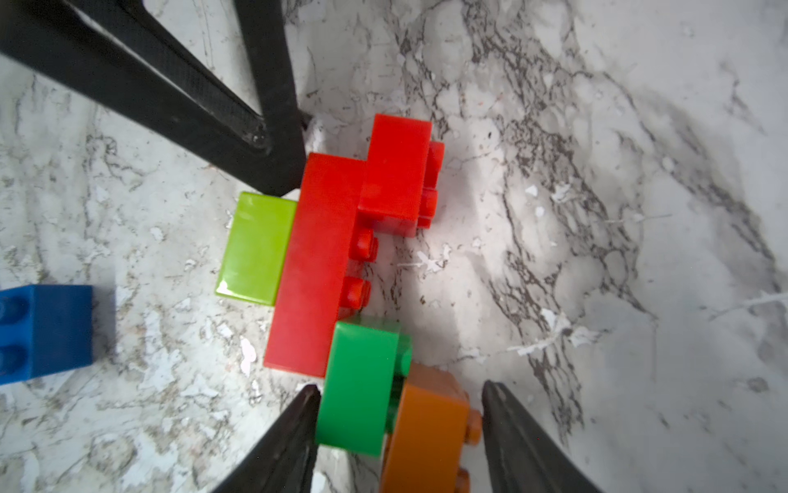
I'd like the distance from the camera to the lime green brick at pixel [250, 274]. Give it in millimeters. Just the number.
86
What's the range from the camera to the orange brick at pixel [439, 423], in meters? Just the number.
0.073
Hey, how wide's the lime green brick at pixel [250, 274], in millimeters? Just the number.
19
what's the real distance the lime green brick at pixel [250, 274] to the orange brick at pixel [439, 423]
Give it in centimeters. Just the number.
6.8
